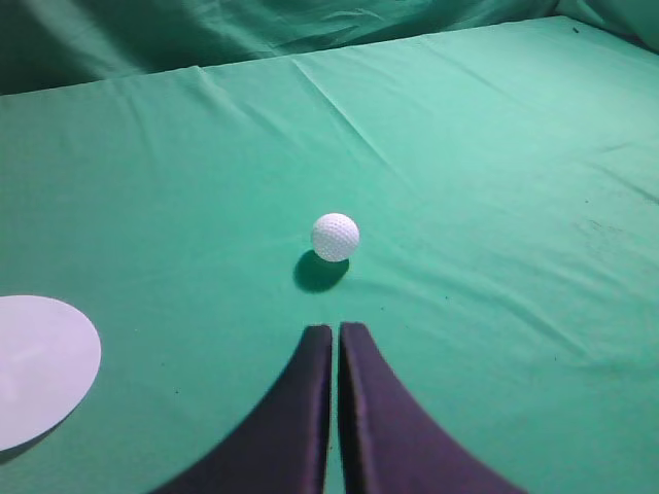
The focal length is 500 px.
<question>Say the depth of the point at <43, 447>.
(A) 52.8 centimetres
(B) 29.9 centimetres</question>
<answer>B</answer>
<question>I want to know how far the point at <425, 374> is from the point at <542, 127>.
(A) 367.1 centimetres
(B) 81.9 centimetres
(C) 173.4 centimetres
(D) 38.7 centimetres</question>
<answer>D</answer>
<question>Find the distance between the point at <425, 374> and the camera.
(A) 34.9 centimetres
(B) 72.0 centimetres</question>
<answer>A</answer>
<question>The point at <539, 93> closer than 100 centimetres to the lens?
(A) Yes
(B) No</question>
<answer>A</answer>
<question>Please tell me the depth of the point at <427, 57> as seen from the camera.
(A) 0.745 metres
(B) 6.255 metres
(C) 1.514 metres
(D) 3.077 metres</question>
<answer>A</answer>
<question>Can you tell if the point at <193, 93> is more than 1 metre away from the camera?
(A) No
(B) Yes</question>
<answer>A</answer>
